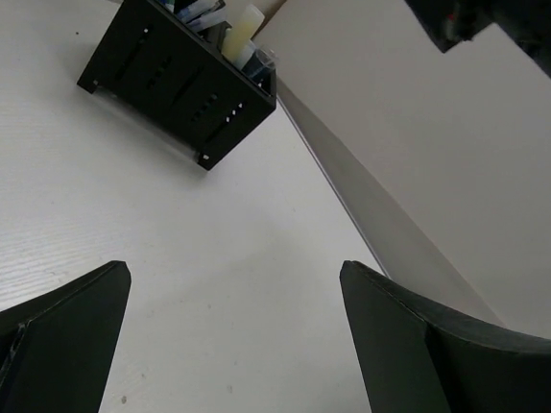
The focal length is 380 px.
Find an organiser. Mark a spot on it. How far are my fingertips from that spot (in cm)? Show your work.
Where the fingertips would meet: at (233, 268), depth ≈ 14.9 cm
Organiser: at (148, 59), depth ≈ 39.3 cm
Ahead = object depth − fingertip depth = 39.3 − 14.9 = 24.4 cm
Right of the fingertips ≈ -10.0 cm
Down from the fingertips ≈ -19.4 cm
Straight-line distance = √(ahead² + right² + down²) = √(24.4² + (-10.0)² + (-19.4)²) = 32.7 cm
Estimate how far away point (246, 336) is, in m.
0.408
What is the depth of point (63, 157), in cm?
35.9
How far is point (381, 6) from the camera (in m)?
0.720
